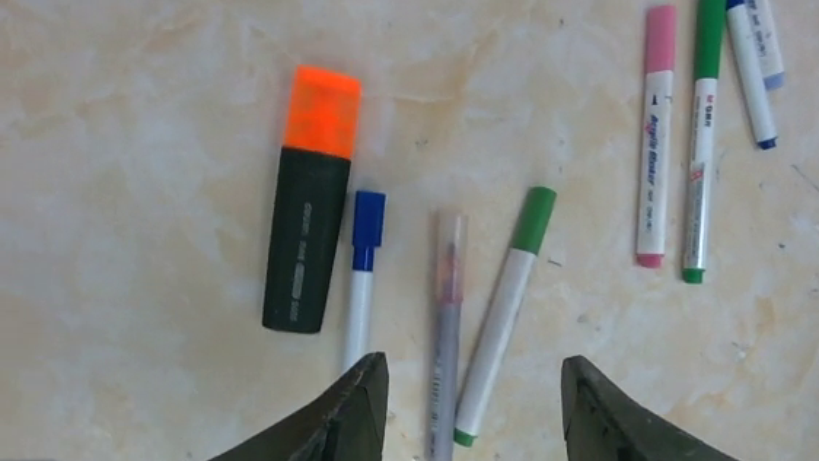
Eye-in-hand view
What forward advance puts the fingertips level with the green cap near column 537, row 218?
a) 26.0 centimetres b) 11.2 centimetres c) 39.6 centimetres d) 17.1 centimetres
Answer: b) 11.2 centimetres
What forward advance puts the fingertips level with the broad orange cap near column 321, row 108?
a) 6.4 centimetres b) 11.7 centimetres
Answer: b) 11.7 centimetres
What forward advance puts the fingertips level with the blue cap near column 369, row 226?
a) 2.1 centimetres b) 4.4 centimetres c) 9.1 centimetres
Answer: c) 9.1 centimetres
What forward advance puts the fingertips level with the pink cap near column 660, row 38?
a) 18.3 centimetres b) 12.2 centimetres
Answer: a) 18.3 centimetres
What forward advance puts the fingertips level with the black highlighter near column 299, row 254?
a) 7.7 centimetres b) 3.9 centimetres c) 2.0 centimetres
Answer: a) 7.7 centimetres
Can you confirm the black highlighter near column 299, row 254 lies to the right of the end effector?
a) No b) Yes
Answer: a) No
